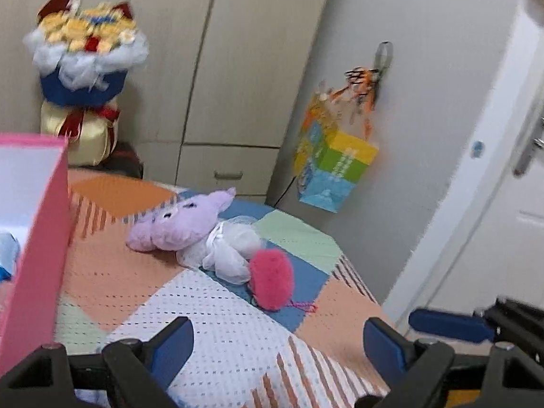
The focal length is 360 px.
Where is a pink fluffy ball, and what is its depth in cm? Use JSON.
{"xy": [272, 278], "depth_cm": 34.1}
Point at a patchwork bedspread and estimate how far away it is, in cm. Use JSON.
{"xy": [224, 342], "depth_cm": 30.5}
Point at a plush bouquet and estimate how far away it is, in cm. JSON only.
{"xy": [86, 61], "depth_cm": 53.5}
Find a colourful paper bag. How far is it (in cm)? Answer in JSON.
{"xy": [336, 156], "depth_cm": 75.9}
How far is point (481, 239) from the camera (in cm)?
74.5
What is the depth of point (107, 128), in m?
0.708
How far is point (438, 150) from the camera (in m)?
0.639
